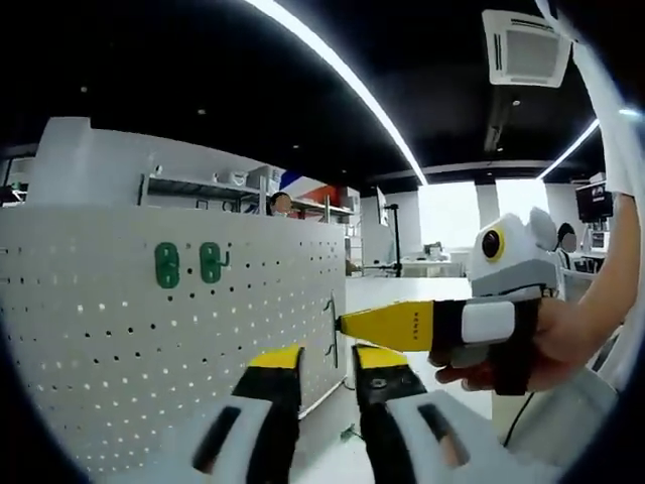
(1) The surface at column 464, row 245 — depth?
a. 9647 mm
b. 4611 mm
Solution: b
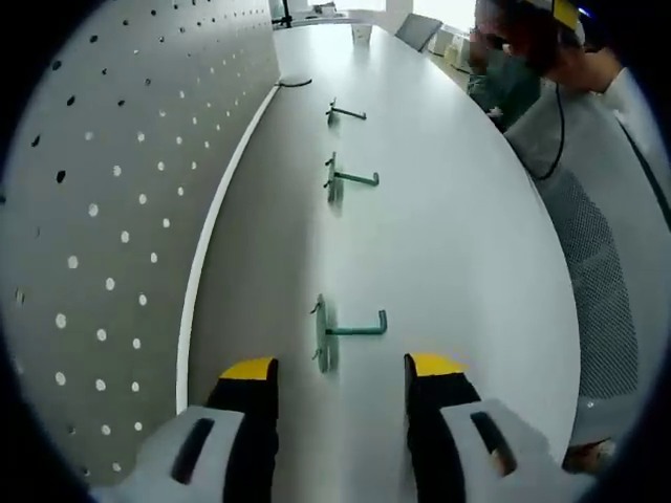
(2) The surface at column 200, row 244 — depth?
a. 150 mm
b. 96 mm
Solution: a
